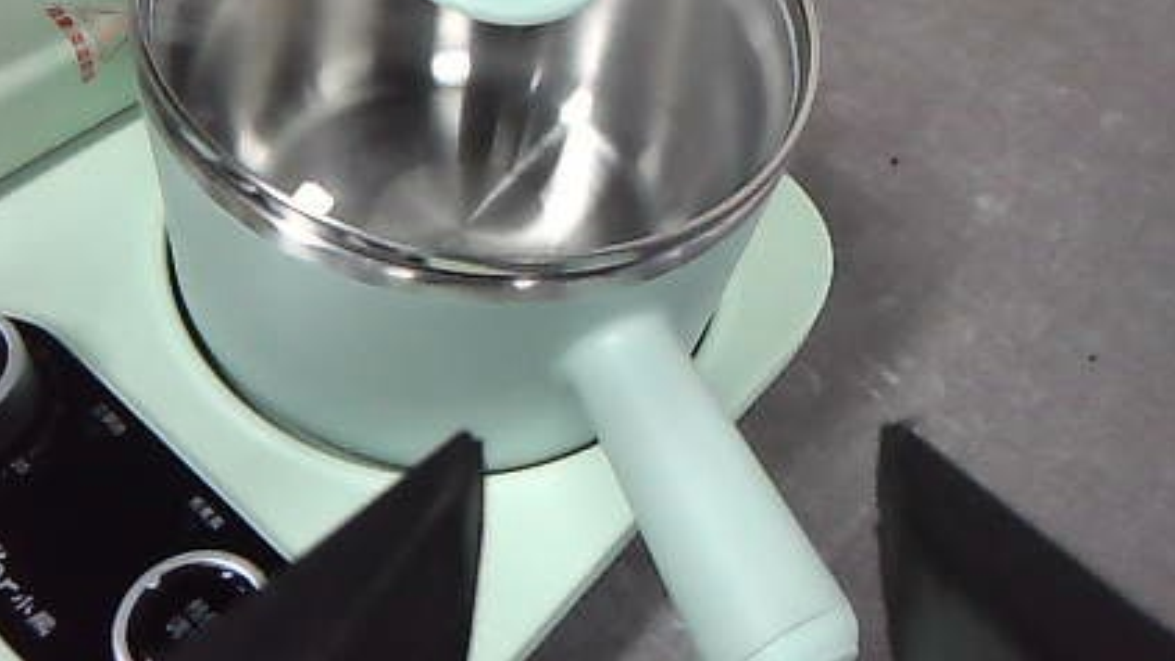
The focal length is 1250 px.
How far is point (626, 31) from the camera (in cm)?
32.7
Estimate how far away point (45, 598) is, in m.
0.273
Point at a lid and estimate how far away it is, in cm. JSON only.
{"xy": [584, 90], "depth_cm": 33.1}
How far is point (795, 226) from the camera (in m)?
0.386
